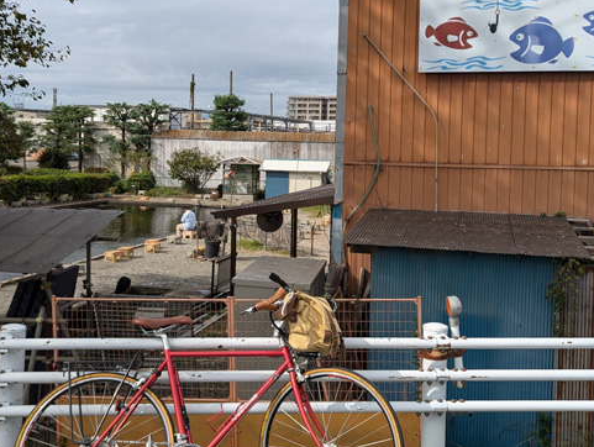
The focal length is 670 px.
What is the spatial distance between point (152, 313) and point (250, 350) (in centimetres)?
750

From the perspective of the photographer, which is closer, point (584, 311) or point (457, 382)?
point (457, 382)

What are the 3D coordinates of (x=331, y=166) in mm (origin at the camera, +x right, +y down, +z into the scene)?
(2006, -3310, 38104)

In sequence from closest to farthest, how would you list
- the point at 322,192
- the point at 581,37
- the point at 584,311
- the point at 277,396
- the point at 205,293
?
the point at 277,396 < the point at 584,311 < the point at 581,37 < the point at 322,192 < the point at 205,293

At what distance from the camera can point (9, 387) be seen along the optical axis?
13.1ft

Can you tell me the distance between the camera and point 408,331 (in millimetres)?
6700

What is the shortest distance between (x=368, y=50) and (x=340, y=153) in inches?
60.6

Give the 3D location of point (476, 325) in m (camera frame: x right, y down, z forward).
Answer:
(1.82, 1.03, 6.73)

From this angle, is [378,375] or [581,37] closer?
[378,375]

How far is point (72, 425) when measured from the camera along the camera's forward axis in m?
3.65

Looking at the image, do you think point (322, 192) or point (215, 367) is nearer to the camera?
point (215, 367)

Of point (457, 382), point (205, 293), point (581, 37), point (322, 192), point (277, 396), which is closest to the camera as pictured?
point (277, 396)

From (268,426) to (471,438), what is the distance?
12.5 feet

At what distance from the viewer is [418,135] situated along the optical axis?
9.35 m

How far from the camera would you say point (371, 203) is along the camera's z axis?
9627 mm

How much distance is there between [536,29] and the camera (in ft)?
28.7

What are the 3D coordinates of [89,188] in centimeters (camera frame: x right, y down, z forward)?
(-1254, -216, 4100)

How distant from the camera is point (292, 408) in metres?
3.64

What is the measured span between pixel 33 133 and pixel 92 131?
3937mm

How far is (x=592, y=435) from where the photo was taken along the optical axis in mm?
6172

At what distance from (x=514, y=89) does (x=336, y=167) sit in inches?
106

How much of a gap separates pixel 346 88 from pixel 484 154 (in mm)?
2187

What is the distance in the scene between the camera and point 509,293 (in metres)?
6.68
